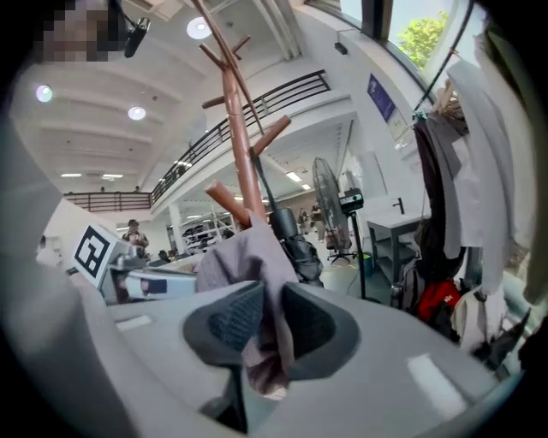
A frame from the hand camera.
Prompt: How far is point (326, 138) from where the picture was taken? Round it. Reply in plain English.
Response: It's roughly 2.7 m from the lens.

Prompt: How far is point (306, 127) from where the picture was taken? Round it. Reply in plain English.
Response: It's roughly 1.8 m from the lens.

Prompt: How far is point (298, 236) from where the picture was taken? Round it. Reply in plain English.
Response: It's roughly 0.2 m from the lens.

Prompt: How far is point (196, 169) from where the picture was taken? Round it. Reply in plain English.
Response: It's roughly 2.7 m from the lens.

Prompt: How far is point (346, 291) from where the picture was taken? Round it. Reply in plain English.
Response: It's roughly 1.5 m from the lens.

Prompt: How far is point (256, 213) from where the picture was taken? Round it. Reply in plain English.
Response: It's roughly 0.2 m from the lens.

